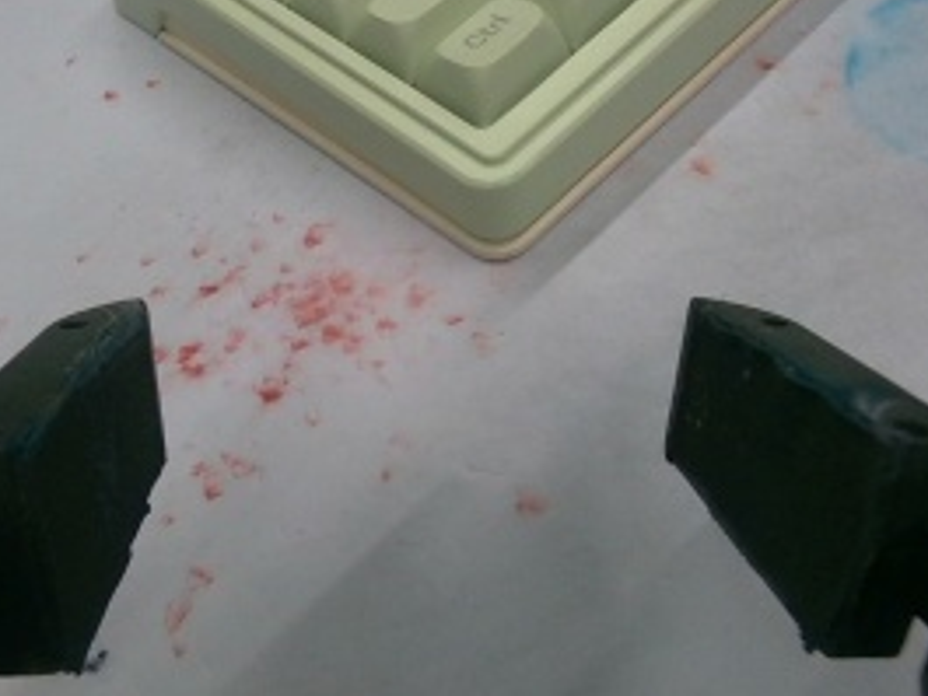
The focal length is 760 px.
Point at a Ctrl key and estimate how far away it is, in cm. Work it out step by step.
Position in the image: (506, 50)
Opposite edges: (459, 25), (523, 94)
Apparent size = sqrt((523 - 459)^2 + (94 - 25)^2) = 94 px
Physical size ≈ 1.7 cm
Depth = focal length * physical size / apparent size = 760 * 1.7 / 94 = 13.7 cm
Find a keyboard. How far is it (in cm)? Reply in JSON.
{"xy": [478, 89], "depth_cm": 13.0}
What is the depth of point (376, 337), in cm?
14.4
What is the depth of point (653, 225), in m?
0.141
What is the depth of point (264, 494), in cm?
13.4
